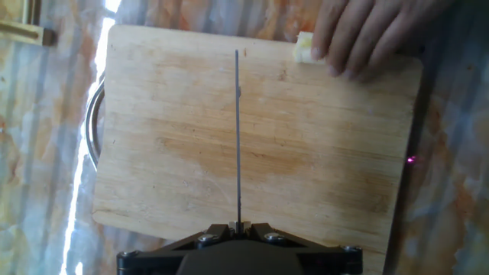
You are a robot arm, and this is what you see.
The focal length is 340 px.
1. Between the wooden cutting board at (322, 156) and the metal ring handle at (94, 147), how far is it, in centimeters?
approximately 27.4 centimeters
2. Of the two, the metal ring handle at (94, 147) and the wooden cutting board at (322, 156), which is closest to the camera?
the wooden cutting board
